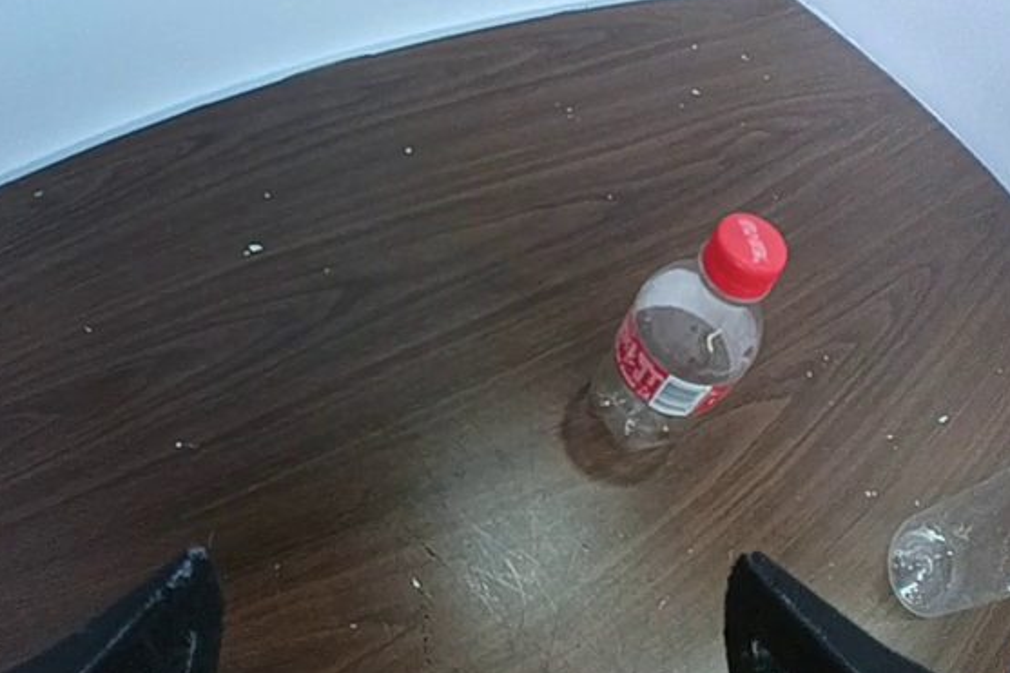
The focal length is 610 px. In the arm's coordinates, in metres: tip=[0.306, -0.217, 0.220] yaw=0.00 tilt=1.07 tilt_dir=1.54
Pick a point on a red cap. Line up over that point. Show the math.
Red cap: at (744, 256)
Spot straight below the gripper: (443, 647)
Gap right in the picture ~ 0.102 m
Gap up in the picture ~ 0.119 m
Picture right, in the arm's axes = (cos(yaw), sin(yaw)) = (cos(0.00), sin(0.00)) = (1.000, 0.000)
Picture up, in the arm's axes = (-sin(yaw), cos(yaw)) = (0.000, 1.000)
Move = gap right * picture right + gap up * picture up = 0.102 * (1.000, 0.000) + 0.119 * (0.000, 1.000) = (0.102, 0.119) m
Goal = tip + move = (0.306, -0.217) + (0.102, 0.119) = (0.408, -0.098) m
Distance to move = sqrt(0.102**2 + 0.119**2) = 0.157 m
Lined up already (within 0.02 m)? 0.157 >= 0.02, so no
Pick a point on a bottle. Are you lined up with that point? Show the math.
Bottle: at (688, 343)
Spot straight below the gripper: (443, 647)
Gap right in the picture ~ 0.094 m
Gap up in the picture ~ 0.110 m
Picture right, in the arm's axes = (cos(yaw), sin(yaw)) = (cos(0.00), sin(0.00)) = (1.000, 0.000)
Picture up, in the arm's axes = (-sin(yaw), cos(yaw)) = (0.000, 1.000)
Move = gap right * picture right + gap up * picture up = 0.094 * (1.000, 0.000) + 0.110 * (0.000, 1.000) = (0.094, 0.110) m
Goal = tip + move = (0.306, -0.217) + (0.094, 0.110) = (0.400, -0.107) m
Distance to move = sqrt(0.094**2 + 0.110**2) = 0.145 m
Lined up (within 0.02 m)? 0.145 >= 0.02, so no
